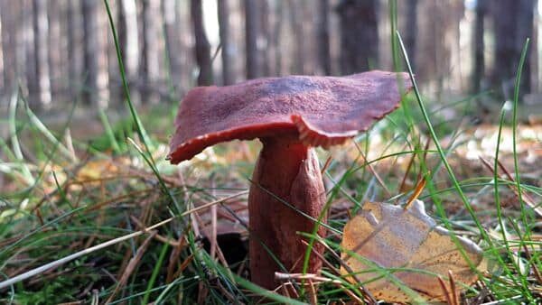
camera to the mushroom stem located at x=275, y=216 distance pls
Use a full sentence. From the lens, the mushroom stem located at x=275, y=216 is about 8.9 in away.
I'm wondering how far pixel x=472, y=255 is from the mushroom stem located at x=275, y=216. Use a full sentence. distance from the mushroom stem located at x=275, y=216 to pixel x=472, y=255 is roughly 2.5 in
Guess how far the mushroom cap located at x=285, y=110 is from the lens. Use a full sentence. The camera sees the mushroom cap located at x=285, y=110 at a depth of 7.8 in.
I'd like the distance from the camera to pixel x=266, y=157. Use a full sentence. Judging by eye, pixel x=266, y=157 is 9.0 in from the camera.
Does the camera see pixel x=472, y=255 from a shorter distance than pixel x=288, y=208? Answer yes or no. Yes
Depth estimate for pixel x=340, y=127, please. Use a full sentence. Measured from the camera, pixel x=340, y=127 is 7.3 in away.
